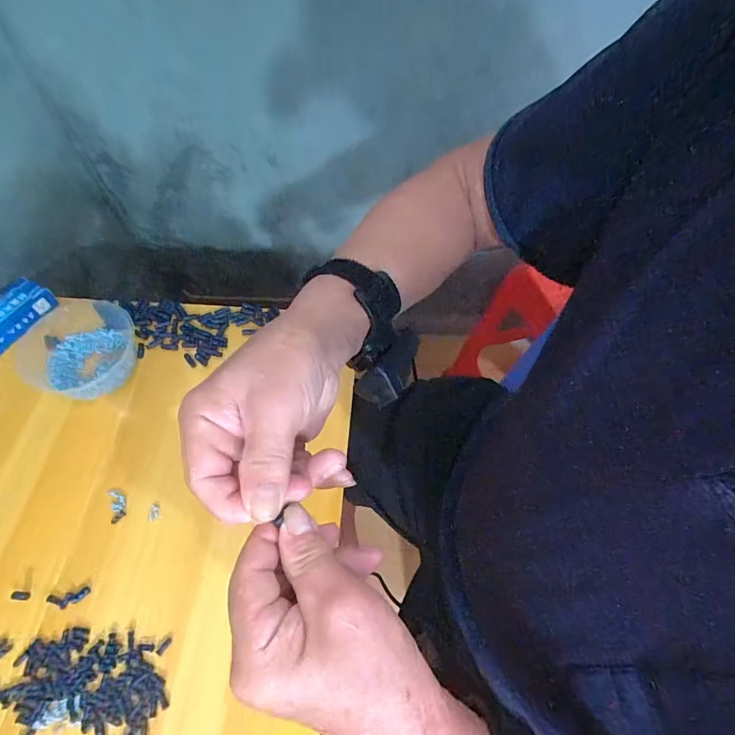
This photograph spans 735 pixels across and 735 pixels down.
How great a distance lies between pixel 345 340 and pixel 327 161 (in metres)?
0.619

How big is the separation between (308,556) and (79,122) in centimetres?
87.7

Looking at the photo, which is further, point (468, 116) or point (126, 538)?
point (468, 116)

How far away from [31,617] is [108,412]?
0.763ft

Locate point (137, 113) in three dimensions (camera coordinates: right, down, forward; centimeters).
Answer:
(-38.5, -41.9, 70.1)

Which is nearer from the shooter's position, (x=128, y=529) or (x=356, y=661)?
(x=356, y=661)

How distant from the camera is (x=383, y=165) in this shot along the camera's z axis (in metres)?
0.810

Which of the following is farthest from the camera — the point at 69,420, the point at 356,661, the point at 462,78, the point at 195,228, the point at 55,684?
the point at 195,228

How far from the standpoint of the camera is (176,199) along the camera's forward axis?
0.873 metres

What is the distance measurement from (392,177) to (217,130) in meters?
0.333

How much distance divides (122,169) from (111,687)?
861 mm

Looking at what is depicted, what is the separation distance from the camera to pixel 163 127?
2.383 feet

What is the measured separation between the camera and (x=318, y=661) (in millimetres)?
162

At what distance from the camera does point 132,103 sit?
68.0 centimetres

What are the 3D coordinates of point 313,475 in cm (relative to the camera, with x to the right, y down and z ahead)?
(-3.1, 6.0, 22.4)

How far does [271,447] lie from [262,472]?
0.52 inches

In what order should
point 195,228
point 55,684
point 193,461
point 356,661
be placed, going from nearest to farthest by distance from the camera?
point 356,661 → point 193,461 → point 55,684 → point 195,228

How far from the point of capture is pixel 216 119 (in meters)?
0.692

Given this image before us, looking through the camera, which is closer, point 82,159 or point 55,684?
point 55,684

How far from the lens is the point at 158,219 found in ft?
3.009

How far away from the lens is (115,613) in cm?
39.4

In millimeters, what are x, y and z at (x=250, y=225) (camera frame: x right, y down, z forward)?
(-257, -301, 908)

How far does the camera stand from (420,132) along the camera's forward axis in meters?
0.763
